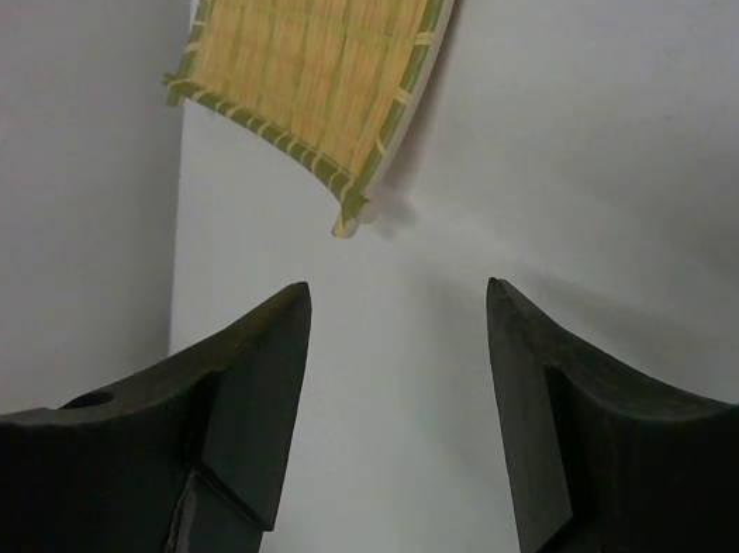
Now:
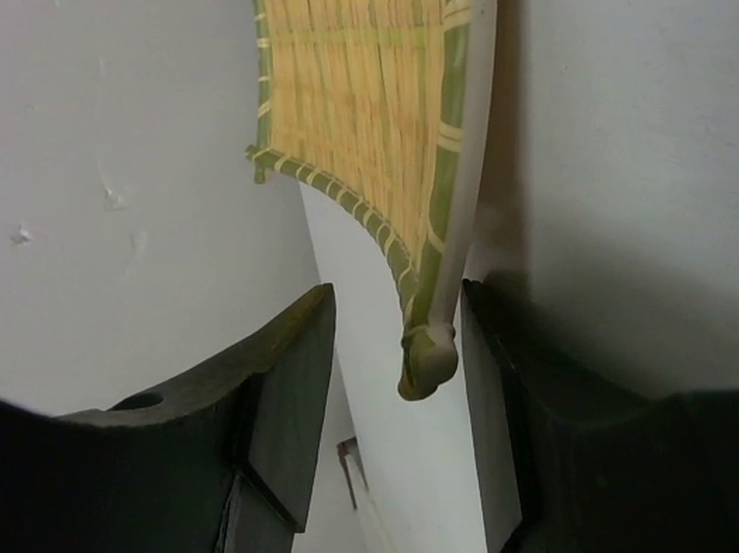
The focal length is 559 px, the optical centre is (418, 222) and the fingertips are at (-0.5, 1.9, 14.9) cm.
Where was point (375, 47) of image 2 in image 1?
[341, 35]
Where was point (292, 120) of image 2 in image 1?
[221, 63]
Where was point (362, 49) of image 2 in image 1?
[326, 33]
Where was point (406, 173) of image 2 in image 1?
[347, 117]
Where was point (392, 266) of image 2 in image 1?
[318, 173]
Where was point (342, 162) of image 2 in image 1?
[272, 105]
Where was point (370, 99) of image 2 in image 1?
[323, 66]
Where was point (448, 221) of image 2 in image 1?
[391, 140]
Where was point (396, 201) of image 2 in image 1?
[329, 135]
